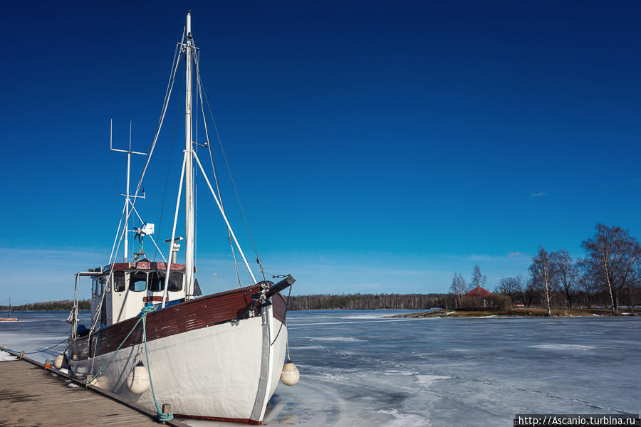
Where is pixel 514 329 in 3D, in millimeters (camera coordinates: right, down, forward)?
(14921, 8898, 34344)

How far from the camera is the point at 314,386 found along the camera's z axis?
1260 cm

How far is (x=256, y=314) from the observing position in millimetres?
8500

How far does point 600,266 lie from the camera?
57.8 metres

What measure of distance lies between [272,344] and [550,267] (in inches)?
2484

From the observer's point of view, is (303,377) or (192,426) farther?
(303,377)

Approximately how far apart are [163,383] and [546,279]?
59279mm

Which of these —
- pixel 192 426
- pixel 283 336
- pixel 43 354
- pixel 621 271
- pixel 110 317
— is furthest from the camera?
pixel 621 271

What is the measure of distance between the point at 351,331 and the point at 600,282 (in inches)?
1609

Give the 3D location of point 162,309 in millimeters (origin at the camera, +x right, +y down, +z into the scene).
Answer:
(-3165, 1913, 8922)

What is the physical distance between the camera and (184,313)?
871 centimetres

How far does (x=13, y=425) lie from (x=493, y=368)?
43.9ft

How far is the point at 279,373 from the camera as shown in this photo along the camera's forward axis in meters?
10.1

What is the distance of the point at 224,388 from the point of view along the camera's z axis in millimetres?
8578

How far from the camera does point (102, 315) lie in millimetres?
12734

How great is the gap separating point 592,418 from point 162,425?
7.72m

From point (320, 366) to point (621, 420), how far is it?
9745mm

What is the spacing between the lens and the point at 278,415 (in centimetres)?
963

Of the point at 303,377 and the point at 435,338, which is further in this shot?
the point at 435,338

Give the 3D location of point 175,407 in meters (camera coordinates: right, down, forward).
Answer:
(-2.87, 3.85, 8.85)

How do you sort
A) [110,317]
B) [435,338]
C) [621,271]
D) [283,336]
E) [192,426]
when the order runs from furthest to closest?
[621,271], [435,338], [110,317], [283,336], [192,426]

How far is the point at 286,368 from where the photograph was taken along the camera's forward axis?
9617mm
